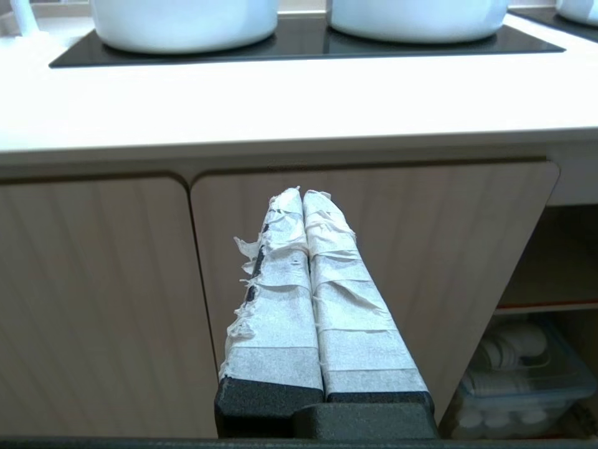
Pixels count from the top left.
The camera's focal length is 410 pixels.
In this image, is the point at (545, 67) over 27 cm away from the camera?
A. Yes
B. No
A.
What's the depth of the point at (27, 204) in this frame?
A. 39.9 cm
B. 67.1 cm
A.
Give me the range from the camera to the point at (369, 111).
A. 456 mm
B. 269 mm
A.
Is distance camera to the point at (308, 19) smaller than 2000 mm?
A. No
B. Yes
B.
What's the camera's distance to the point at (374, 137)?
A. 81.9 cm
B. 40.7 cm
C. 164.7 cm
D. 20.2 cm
B.
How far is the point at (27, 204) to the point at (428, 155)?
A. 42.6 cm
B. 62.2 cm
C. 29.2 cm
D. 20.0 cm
A.
